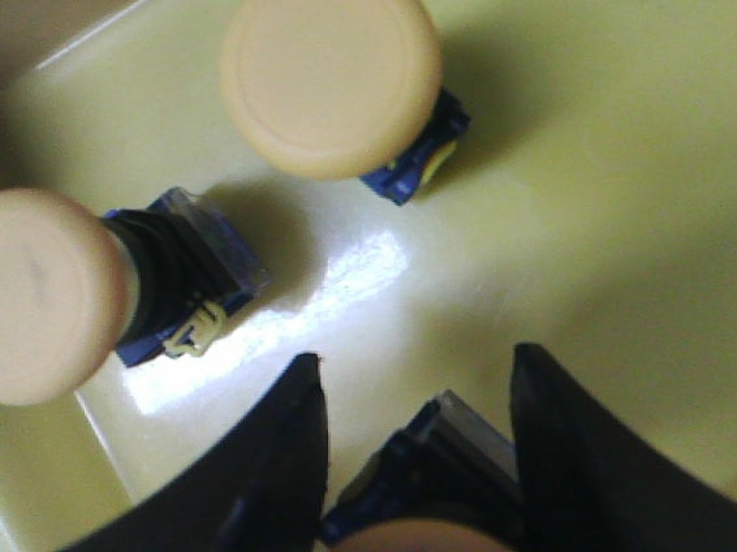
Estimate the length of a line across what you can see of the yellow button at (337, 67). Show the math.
True span: about 3.9 cm
Opposite edges: (222, 67), (440, 67)
Span in pixels = 440 - 222 = 218 px
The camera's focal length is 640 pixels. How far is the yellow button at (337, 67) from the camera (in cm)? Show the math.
Distance = focal length * true span / span in pixels = 640 * 3.9 / 218 = 11.4 cm
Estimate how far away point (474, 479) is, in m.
0.116
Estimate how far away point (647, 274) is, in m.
0.178
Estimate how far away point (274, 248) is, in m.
0.190
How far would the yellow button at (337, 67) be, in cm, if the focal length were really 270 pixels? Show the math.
Distance = focal length * true span / span in pixels = 270 * 3.9 / 218 = 4.8 cm
